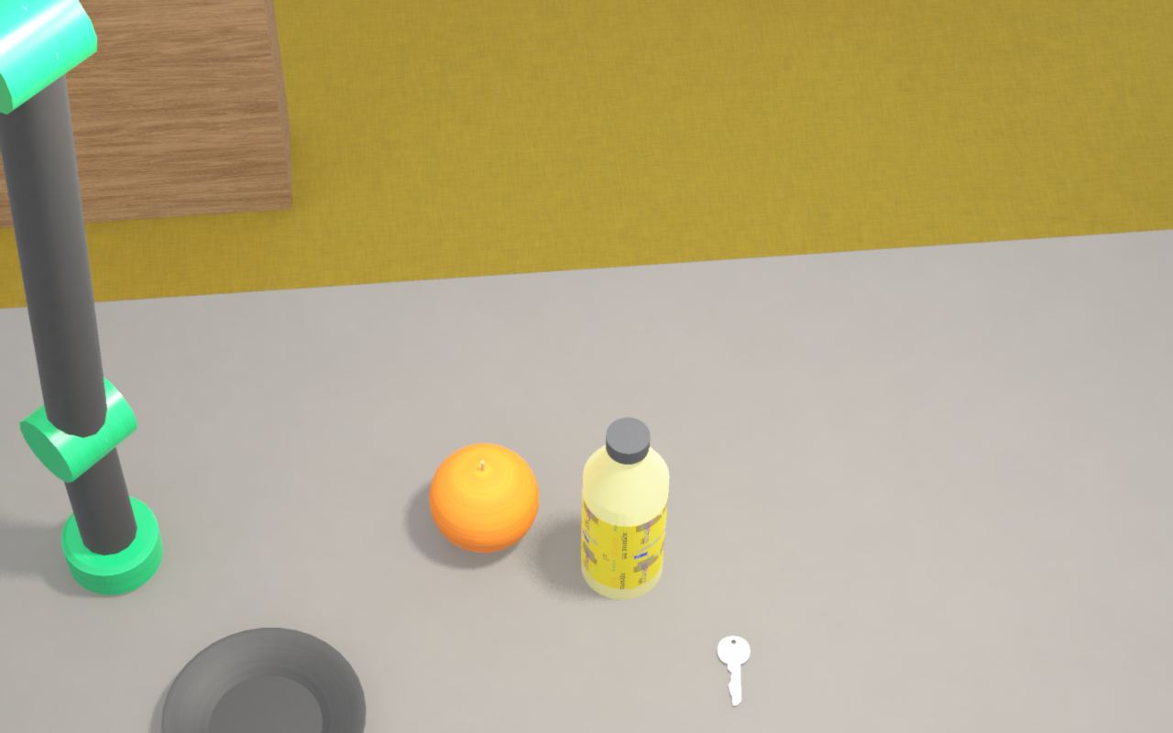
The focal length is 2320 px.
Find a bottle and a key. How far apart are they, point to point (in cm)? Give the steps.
Bottle: pixel (624, 513), depth: about 159.2 cm
Key: pixel (734, 662), depth: about 165.1 cm
Difference across the image: about 13.6 cm
Depth difference = 165.1 - 159.2 = 5.9 cm
Straight-line distance = sqrt(difference across the image^2 + depth difference^2) = sqrt(13.6^2 + 5.9^2) = 14.8 cm
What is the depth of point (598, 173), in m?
3.10
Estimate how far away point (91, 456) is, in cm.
154.8
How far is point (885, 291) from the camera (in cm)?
185.7
